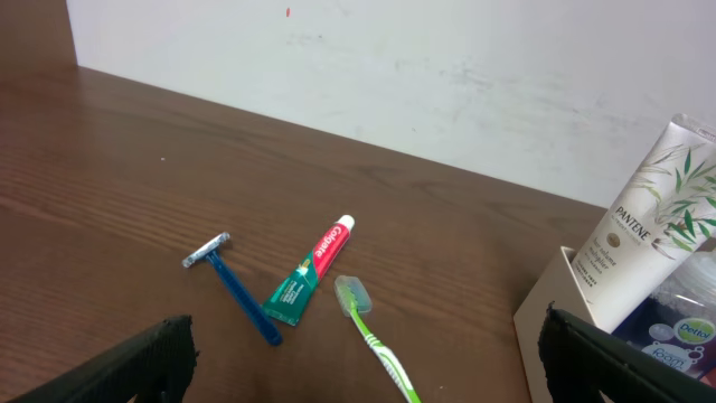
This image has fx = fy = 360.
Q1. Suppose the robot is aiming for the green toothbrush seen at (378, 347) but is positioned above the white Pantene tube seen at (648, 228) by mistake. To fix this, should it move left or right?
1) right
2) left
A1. 2) left

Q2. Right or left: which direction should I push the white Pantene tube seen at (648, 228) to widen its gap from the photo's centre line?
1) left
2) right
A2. 2) right

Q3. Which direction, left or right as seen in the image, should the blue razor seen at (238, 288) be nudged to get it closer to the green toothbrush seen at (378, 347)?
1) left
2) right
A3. 2) right

